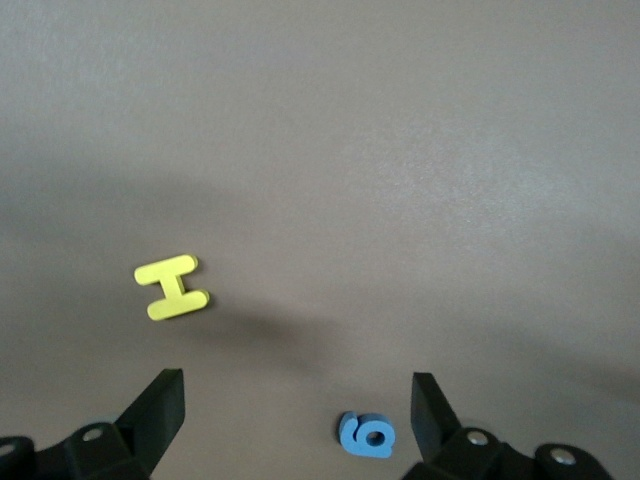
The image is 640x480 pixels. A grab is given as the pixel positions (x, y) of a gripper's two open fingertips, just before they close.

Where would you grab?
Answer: [[358, 466], [372, 398]]

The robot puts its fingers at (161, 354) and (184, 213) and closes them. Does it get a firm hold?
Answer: Yes

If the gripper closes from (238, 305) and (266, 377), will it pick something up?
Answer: No

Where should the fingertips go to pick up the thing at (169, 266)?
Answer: [[157, 246], [190, 322]]

